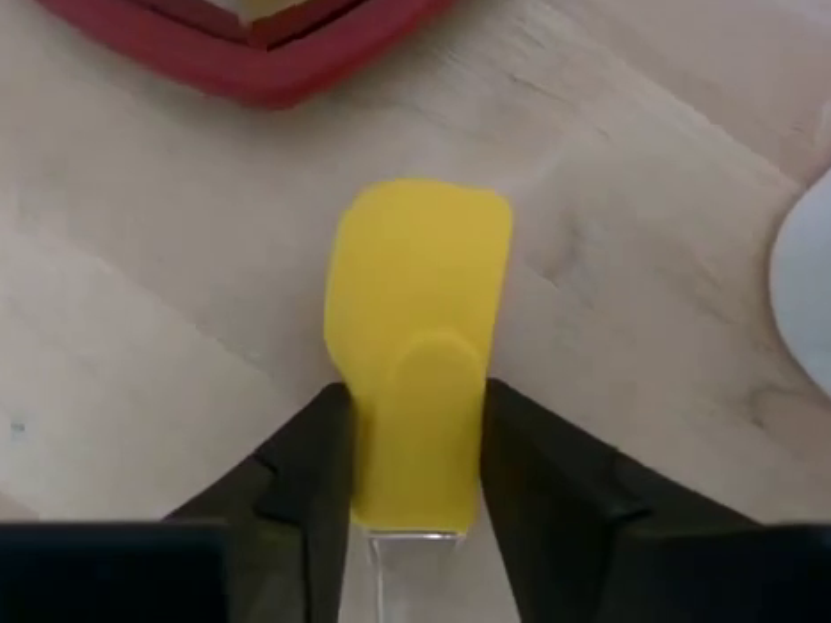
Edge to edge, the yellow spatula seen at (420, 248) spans 2.6 cm.
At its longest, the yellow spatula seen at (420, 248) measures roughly 5.7 cm.
